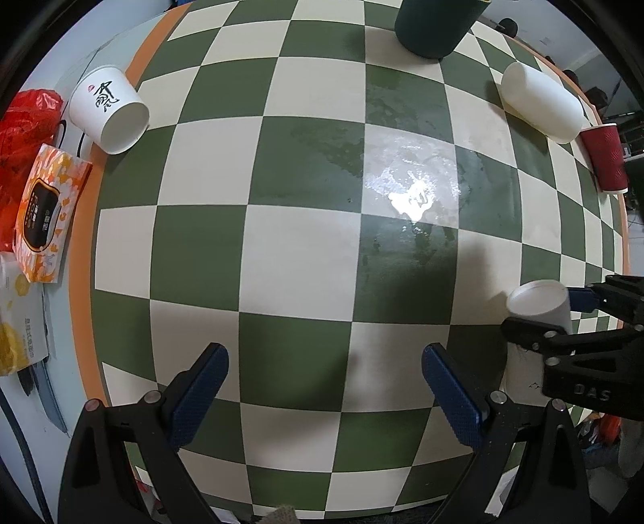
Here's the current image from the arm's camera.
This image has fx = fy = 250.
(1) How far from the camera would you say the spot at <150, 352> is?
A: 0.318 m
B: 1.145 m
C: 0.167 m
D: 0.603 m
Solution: C
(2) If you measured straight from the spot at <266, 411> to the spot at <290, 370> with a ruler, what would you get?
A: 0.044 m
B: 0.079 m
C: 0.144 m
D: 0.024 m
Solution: A
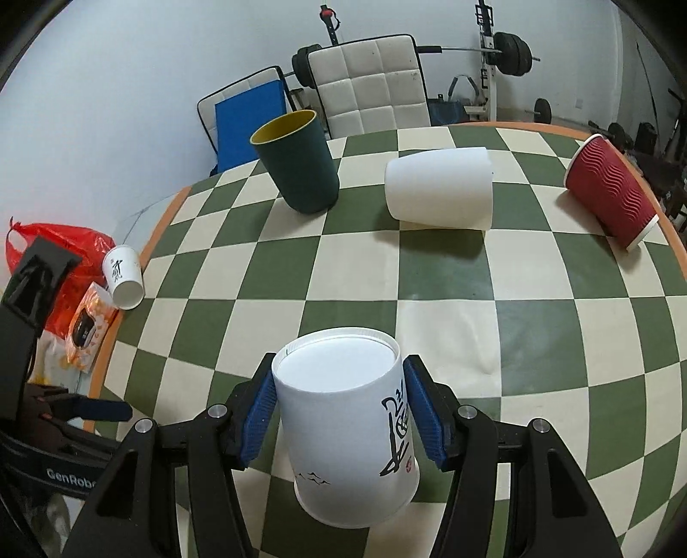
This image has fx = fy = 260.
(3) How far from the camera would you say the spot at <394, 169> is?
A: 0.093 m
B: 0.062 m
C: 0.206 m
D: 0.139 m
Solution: C
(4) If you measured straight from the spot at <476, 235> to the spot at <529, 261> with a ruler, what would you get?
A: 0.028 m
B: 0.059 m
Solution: B
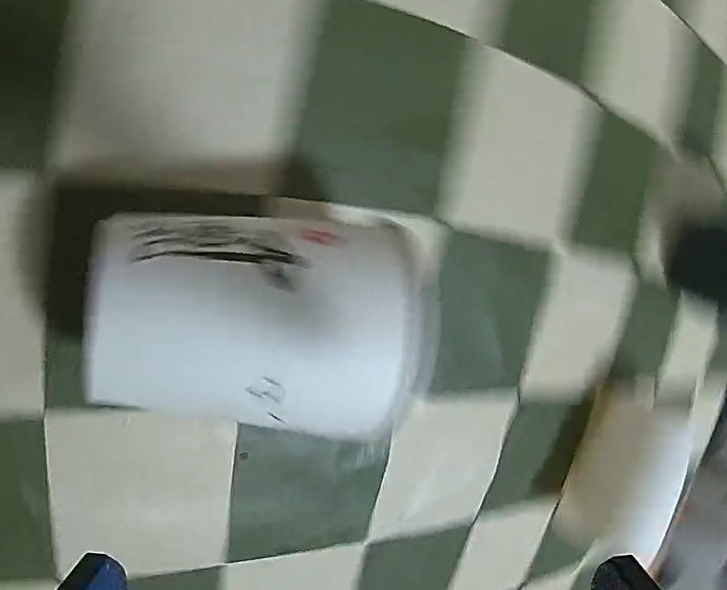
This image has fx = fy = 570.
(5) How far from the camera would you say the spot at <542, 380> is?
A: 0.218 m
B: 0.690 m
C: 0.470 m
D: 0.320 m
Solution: D
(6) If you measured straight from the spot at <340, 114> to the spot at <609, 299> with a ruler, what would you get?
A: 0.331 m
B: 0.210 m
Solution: B
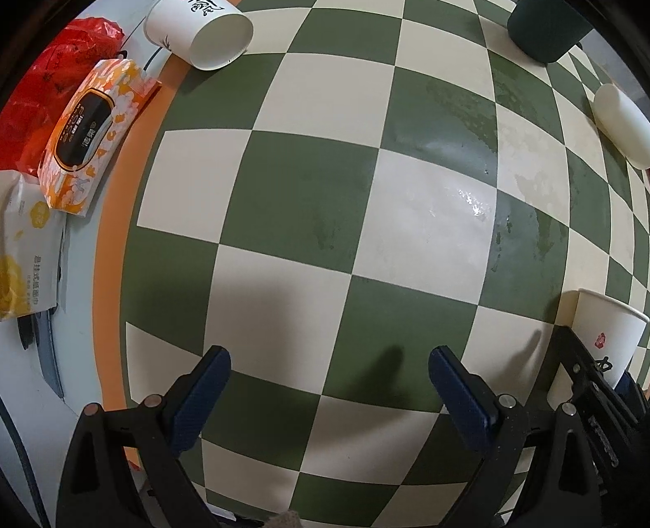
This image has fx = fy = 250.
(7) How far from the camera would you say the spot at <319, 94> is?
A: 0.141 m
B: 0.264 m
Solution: A
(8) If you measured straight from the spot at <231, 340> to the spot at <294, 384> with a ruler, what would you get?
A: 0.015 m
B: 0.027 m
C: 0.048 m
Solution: C
